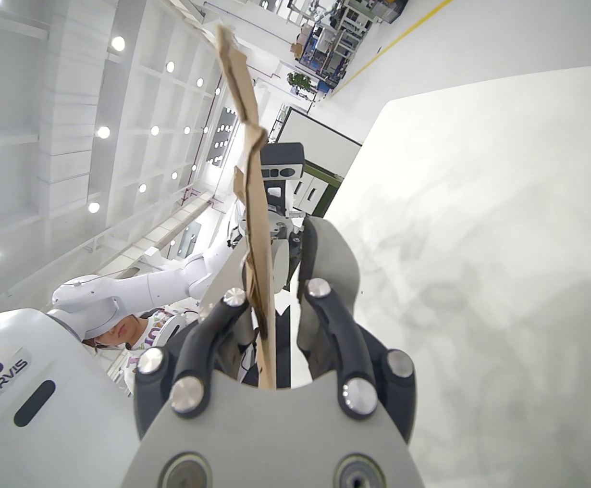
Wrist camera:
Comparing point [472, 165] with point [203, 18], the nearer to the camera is point [472, 165].
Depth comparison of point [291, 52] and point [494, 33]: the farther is point [291, 52].
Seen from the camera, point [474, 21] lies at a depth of 115.2 centimetres.
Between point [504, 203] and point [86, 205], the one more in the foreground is point [504, 203].
